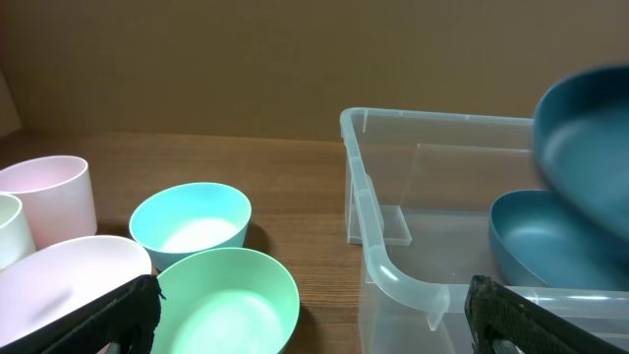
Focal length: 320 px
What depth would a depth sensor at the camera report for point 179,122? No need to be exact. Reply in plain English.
I'd say 60 cm.
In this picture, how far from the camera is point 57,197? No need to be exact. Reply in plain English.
Estimated at 30 cm.
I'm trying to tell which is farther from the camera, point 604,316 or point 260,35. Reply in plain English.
My answer is point 260,35.
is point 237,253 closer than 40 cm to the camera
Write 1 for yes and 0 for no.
1
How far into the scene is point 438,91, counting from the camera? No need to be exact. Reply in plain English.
It's 57 cm away.
